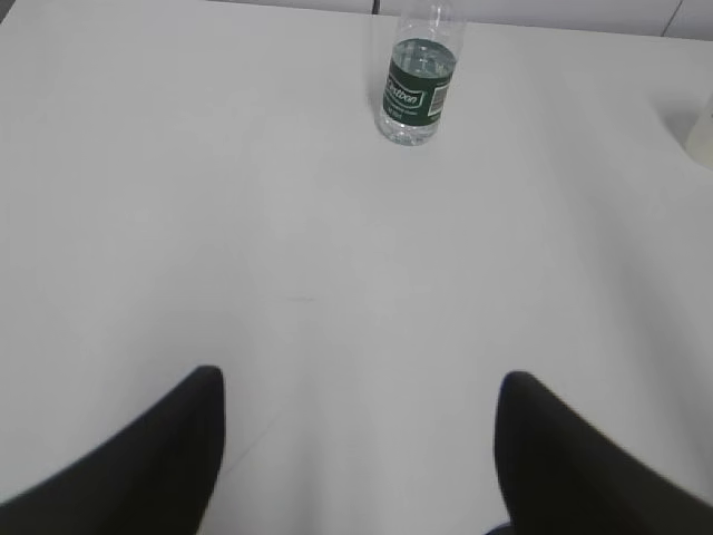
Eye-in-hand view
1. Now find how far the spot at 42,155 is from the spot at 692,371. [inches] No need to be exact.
21
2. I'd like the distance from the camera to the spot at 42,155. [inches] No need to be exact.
18
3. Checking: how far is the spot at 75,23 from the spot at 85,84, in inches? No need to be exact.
4
